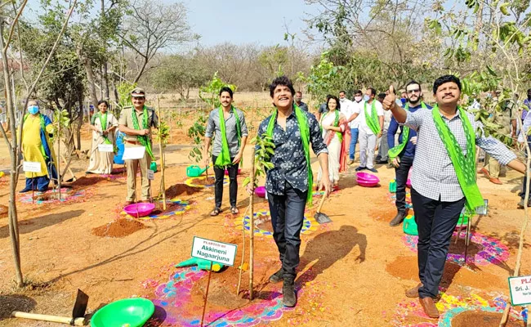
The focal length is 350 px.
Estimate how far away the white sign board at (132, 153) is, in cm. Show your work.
Opposite edges: (123, 153), (145, 152)
Actual size: about 29.8 cm
Size in the image = sqrt((145 - 123)^2 + (153 - 152)^2) = 22 px
Depth = focal length * actual size / size in the image = 350 * 29.8 / 22 = 474.1 cm
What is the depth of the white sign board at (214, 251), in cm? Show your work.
Opposite edges: (191, 247), (235, 256)
Actual size: about 31.8 cm
Size in the image = sqrt((235 - 191)^2 + (256 - 247)^2) = 45 px
Depth = focal length * actual size / size in the image = 350 * 31.8 / 45 = 247.3 cm
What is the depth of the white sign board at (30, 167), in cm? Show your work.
Opposite edges: (22, 166), (41, 167)
Actual size: about 26.0 cm
Size in the image = sqrt((41 - 22)^2 + (167 - 166)^2) = 19 px
Depth = focal length * actual size / size in the image = 350 * 26.0 / 19 = 478.9 cm
